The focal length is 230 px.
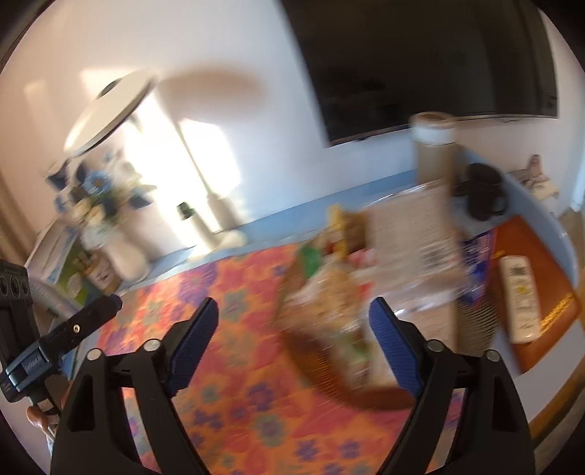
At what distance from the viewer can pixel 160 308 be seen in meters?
0.41

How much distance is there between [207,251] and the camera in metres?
0.48

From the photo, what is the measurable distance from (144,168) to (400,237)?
0.50 m

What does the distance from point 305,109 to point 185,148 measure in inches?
9.91

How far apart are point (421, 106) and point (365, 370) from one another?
16.08 inches

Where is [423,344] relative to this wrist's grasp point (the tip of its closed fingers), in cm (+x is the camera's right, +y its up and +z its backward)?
(4.9, -0.3, 6.0)

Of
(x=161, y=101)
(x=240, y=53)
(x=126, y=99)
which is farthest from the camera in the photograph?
(x=161, y=101)

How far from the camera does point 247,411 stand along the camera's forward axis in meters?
0.23

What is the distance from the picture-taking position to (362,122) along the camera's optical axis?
0.32m

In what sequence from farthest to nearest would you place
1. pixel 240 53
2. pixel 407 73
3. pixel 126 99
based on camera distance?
pixel 240 53 > pixel 407 73 > pixel 126 99

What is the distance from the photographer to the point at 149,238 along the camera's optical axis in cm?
52.6

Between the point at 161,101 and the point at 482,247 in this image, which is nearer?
the point at 482,247

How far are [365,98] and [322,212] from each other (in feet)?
0.84

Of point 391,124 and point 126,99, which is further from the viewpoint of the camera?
point 391,124

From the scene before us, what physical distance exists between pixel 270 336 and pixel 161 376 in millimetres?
264

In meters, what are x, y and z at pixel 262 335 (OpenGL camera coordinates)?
(-0.044, -0.137, -0.310)

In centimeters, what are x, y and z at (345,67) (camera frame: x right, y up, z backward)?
(7.9, 25.8, -25.6)

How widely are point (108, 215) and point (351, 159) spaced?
572 mm

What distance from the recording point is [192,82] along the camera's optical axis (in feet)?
1.03

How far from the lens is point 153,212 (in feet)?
1.57

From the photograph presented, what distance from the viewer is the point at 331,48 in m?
0.23

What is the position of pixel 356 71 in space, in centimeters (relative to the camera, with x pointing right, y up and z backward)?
(9.6, 25.6, -26.0)

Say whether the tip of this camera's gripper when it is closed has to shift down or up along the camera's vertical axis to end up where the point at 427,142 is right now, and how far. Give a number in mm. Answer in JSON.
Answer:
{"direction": "up", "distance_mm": 171}

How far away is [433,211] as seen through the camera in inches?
7.37

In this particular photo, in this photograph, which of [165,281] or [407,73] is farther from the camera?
[165,281]

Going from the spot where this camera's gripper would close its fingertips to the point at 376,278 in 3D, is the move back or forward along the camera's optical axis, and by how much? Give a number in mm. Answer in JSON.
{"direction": "forward", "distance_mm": 60}

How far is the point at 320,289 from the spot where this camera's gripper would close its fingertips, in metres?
0.10
